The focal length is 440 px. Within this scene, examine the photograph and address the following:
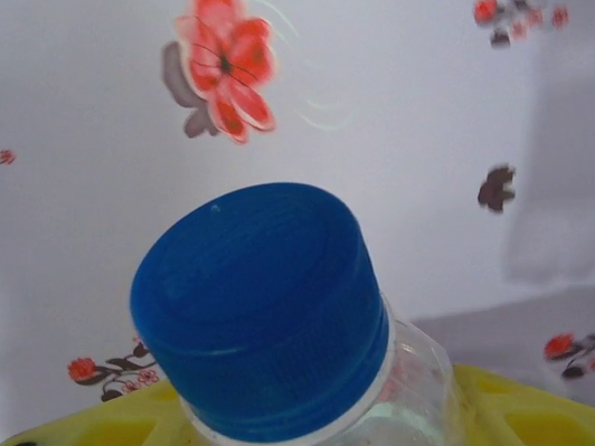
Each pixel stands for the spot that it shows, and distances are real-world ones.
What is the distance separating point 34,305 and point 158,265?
1.367ft

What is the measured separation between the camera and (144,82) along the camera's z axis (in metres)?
0.34

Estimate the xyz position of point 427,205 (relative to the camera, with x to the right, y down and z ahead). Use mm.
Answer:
(113, -16, 372)

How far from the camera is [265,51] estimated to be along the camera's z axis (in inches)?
13.00

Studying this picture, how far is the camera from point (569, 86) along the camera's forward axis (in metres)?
0.33

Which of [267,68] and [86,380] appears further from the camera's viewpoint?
[86,380]

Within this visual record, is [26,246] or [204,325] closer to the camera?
[204,325]

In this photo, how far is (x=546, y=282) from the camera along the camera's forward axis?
1.299 ft

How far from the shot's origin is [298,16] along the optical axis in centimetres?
32.0

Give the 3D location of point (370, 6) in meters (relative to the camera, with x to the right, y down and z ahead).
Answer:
(0.054, -0.160, 0.316)

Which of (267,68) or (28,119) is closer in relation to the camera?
(267,68)

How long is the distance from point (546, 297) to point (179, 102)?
14.74 inches

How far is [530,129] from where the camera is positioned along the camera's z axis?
343 mm

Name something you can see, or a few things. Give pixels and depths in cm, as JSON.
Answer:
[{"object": "blue bottle cap", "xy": [257, 310], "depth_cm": 6.9}]

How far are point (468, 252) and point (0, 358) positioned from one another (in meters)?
0.47

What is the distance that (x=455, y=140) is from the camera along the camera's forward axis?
1.146ft

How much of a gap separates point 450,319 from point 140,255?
11.65 inches

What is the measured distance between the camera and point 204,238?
7.9 cm
